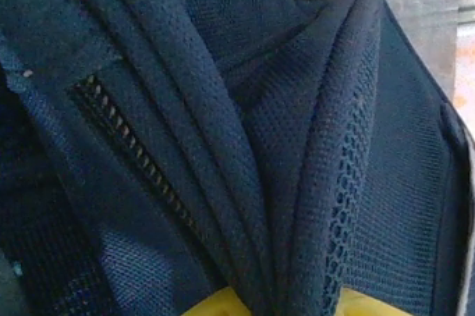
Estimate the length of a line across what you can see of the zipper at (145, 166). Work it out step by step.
Physical size ≈ 3.0 cm
Opposite edges: (81, 80), (196, 233)
Size in pixels = √((196 - 81)² + (233 - 80)²) = 191 px
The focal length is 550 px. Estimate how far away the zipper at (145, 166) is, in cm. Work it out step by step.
Distance from the camera = focal length · physical size / size in pixels = 550 · 3.0 / 191 = 8.6 cm
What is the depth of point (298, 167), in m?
0.080
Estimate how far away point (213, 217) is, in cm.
8.2
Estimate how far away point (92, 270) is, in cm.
10.5
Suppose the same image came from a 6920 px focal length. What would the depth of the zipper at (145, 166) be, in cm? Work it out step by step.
Distance from the camera = focal length · physical size / size in pixels = 6920 · 3.0 / 191 = 108.7 cm
